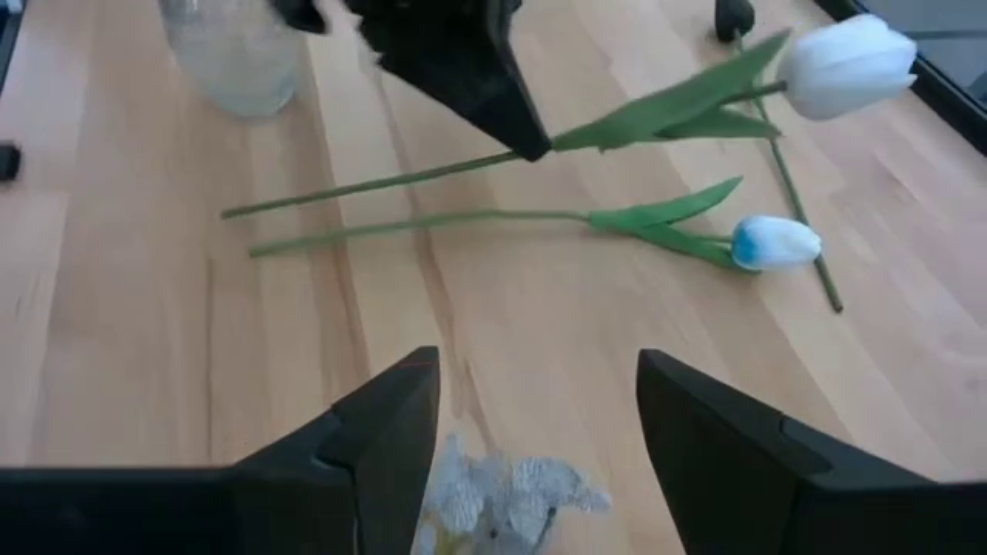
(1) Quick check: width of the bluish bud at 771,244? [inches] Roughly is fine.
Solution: I'd estimate 1 in.
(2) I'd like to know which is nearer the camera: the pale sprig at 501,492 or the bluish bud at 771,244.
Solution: The pale sprig is closer to the camera.
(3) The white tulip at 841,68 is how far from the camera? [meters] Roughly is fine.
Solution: 0.23 m or so.
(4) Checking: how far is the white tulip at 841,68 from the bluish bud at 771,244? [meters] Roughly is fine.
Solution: Straight line: 0.10 m.
